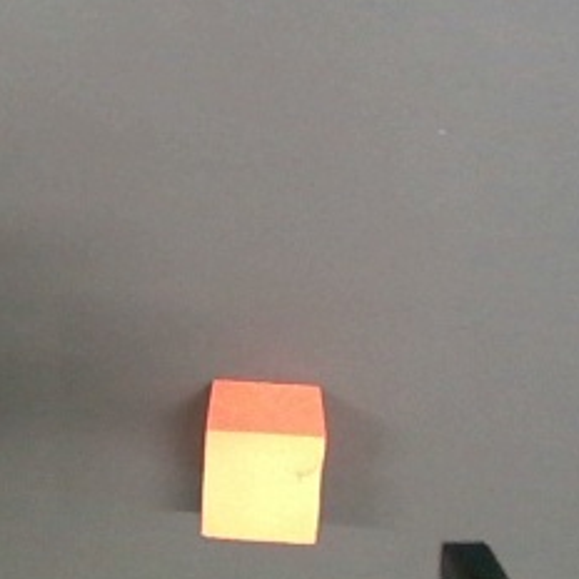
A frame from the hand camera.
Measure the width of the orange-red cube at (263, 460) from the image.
6cm

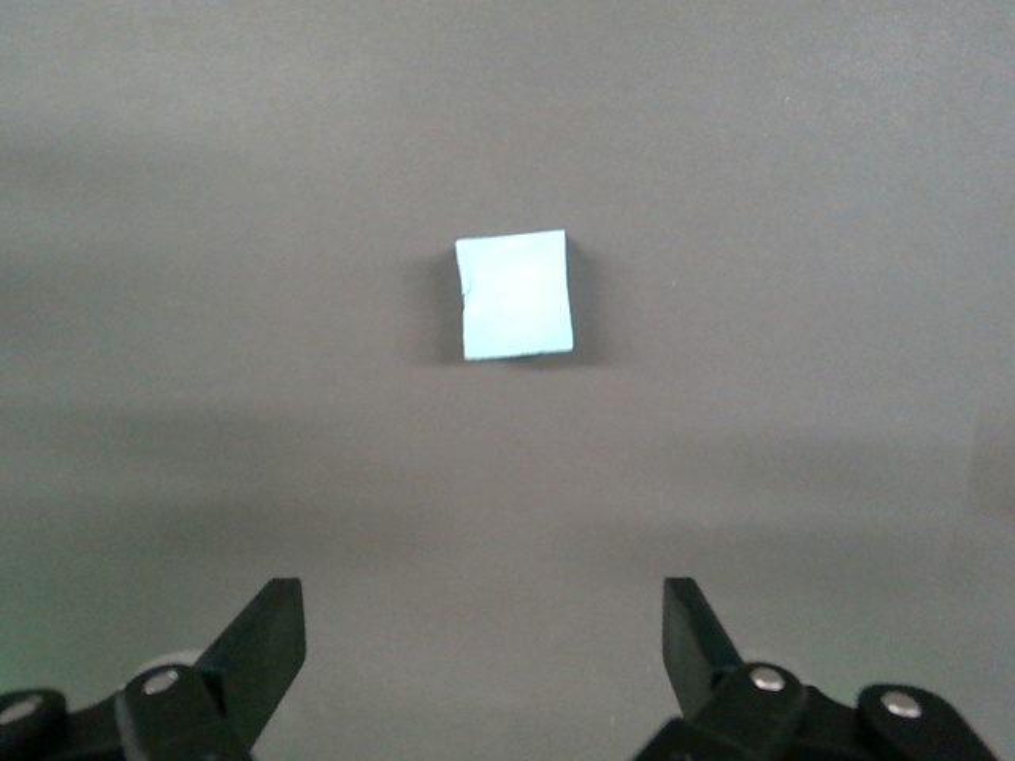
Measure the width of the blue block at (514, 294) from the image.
6cm

